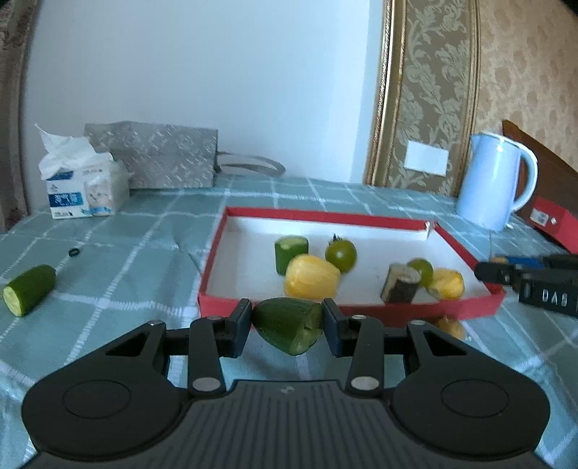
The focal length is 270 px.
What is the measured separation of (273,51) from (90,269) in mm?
739

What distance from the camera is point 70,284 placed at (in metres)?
0.213

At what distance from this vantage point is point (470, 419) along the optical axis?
39mm

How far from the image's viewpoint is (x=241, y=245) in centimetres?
32.5

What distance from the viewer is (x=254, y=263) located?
0.294 m

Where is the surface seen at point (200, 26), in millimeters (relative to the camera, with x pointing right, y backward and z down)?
(-253, -583, -632)

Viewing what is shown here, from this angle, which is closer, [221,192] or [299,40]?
[221,192]

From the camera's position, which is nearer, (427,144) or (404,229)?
(404,229)

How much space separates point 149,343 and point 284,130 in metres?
0.780

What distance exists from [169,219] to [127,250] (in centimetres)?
10.0

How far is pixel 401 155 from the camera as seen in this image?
750 millimetres

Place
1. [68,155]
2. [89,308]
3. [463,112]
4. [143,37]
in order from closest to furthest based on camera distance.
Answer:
1. [89,308]
2. [68,155]
3. [143,37]
4. [463,112]

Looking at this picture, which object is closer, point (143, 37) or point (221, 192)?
point (221, 192)

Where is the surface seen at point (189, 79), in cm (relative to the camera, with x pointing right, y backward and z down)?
(-28.5, -65.5, -47.2)

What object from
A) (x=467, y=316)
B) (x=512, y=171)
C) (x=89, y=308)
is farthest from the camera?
(x=512, y=171)

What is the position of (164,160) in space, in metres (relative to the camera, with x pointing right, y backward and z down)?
(-0.235, -0.467, -0.153)

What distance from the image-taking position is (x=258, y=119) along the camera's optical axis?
29.16 inches

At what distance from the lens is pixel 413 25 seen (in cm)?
56.1

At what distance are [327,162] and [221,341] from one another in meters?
0.798

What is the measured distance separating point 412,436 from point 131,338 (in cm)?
8.9

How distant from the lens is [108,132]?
1.368 ft

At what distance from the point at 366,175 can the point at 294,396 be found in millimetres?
776

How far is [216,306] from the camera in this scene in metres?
0.188
